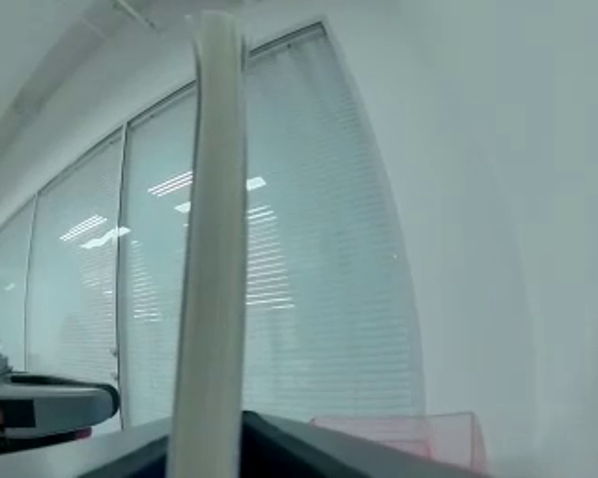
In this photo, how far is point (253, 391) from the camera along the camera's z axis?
2.535ft

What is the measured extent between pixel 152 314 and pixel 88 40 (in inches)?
92.09

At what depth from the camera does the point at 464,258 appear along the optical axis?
685 millimetres

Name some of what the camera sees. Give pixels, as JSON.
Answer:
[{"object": "pale strip", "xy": [206, 365]}]

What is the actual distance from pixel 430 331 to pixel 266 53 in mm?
1192

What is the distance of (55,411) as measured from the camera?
0.374 feet

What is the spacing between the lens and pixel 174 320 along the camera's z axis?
3.002ft

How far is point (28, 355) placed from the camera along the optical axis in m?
1.20

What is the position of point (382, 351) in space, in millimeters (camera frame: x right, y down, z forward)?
(224, 284, 706)

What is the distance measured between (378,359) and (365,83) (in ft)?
2.74

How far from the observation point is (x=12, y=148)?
86.43 inches

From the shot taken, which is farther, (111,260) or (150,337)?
(111,260)

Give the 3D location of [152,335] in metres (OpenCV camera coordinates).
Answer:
(-0.545, 0.361, 0.924)

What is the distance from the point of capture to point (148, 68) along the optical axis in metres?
1.37

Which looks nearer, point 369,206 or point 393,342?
point 393,342

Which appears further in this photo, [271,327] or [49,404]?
[271,327]

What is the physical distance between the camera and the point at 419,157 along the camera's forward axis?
0.79 metres

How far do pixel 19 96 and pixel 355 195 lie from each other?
3.24 metres
